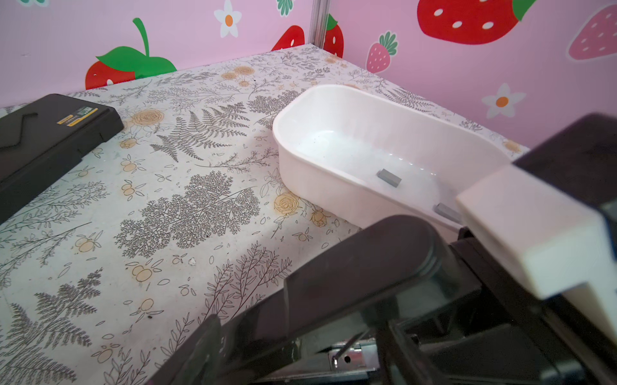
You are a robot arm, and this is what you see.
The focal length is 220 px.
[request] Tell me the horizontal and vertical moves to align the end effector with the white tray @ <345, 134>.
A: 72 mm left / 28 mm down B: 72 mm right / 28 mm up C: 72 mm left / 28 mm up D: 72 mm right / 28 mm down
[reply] B
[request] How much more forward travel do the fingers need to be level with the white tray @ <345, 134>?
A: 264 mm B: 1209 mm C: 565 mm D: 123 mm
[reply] A
